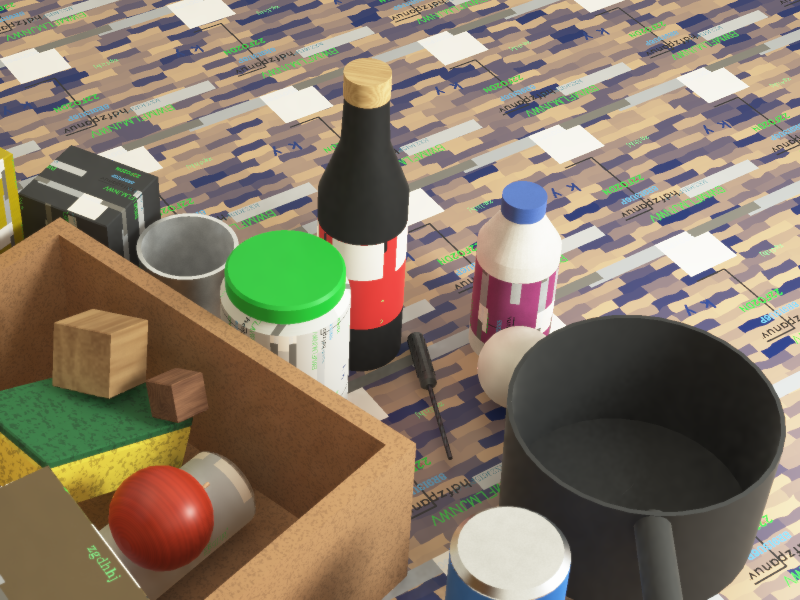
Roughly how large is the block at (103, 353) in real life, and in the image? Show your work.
Actual span ≈ 5.6 cm
Edges: (53, 352), (146, 355)
Span in pixels = sqrt((146 - 53)^2 + (355 - 352)^2) = 93 px
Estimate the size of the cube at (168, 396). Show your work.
Actual span ≈ 3.4 cm
Edges: (149, 400), (204, 390)
Span in pixels = sqrt((204 - 149)^2 + (400 - 390)^2) = 56 px
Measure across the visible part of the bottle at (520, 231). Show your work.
Actual span ≈ 10.2 cm
Edges: (511, 326), (525, 181)
Span in pixels = sqrt((525 - 511)^2 + (326 - 181)^2) = 146 px
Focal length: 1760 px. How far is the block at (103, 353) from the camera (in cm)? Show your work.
Distance from the camera = focal length * actual span / span in pixels = 1760 * 5.6 / 93 = 106.0 cm
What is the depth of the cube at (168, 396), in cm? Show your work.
Distance from the camera = focal length * actual span / span in pixels = 1760 * 3.4 / 56 = 106.9 cm
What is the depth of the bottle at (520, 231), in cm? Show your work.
Distance from the camera = focal length * actual span / span in pixels = 1760 * 10.2 / 146 = 123.0 cm
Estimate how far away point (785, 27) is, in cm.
156.4
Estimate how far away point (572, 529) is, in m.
1.042
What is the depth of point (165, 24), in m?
1.527
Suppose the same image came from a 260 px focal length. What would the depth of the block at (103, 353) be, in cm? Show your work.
Distance from the camera = focal length * actual span / span in pixels = 260 * 5.6 / 93 = 15.7 cm
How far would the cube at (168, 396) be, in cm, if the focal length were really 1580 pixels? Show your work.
Distance from the camera = focal length * actual span / span in pixels = 1580 * 3.4 / 56 = 95.9 cm
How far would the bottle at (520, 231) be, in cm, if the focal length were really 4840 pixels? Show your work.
Distance from the camera = focal length * actual span / span in pixels = 4840 * 10.2 / 146 = 338.1 cm
